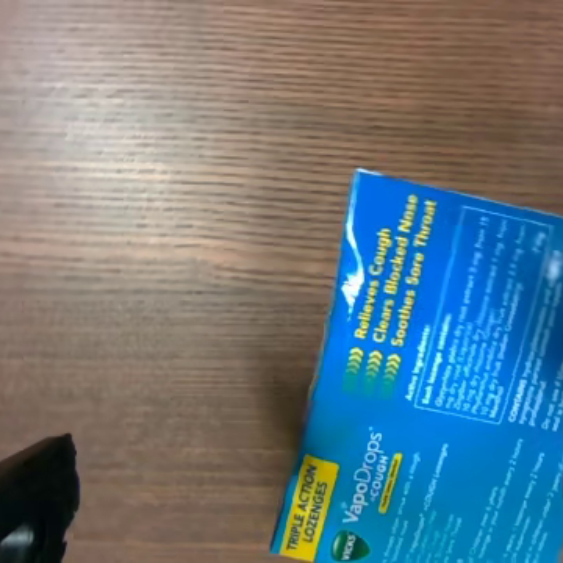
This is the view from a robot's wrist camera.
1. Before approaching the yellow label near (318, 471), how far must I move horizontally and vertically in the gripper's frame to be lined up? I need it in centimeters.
0.1 left; 3.4 down
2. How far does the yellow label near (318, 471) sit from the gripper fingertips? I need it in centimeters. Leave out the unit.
4.6
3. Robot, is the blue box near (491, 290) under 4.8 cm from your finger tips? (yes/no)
No.
